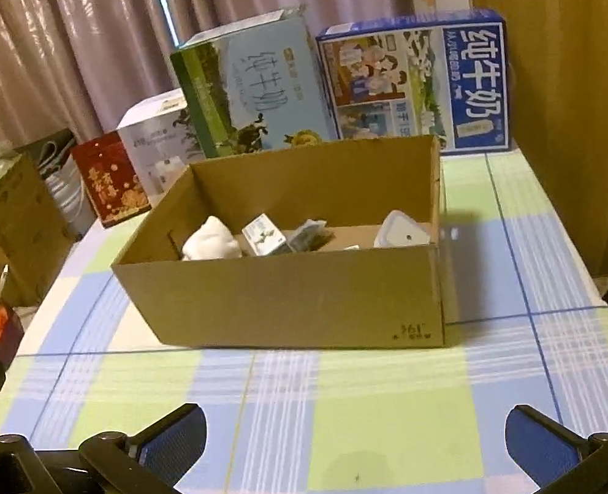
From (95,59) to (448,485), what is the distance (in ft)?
5.75

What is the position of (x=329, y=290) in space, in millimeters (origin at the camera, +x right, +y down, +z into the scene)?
(22, 38, 405)

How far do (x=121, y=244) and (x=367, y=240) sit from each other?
17.05 inches

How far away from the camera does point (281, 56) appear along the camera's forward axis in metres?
0.62

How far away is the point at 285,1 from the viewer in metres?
1.36

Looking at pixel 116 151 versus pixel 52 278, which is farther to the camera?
pixel 52 278

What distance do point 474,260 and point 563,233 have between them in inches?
5.02

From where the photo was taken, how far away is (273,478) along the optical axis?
14.22 inches

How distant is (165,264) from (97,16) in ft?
4.78

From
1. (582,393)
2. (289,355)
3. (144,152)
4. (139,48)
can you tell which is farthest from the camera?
(139,48)

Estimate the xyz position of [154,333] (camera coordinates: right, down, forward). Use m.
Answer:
(-0.181, 0.098, 0.521)

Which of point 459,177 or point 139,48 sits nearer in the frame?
point 459,177

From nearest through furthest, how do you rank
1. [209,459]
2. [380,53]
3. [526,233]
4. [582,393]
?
[582,393]
[209,459]
[526,233]
[380,53]

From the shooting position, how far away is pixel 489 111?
0.65 metres

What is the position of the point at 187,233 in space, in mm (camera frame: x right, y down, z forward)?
(-154, -20, 593)

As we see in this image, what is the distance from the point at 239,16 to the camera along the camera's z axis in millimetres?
1414

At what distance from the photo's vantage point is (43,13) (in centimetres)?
136.0

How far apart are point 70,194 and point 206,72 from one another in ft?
3.98

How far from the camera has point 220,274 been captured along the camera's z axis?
421 mm

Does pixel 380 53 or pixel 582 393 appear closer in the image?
pixel 582 393

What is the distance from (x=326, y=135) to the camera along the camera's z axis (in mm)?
694

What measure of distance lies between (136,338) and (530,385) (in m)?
0.46

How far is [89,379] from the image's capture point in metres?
0.52
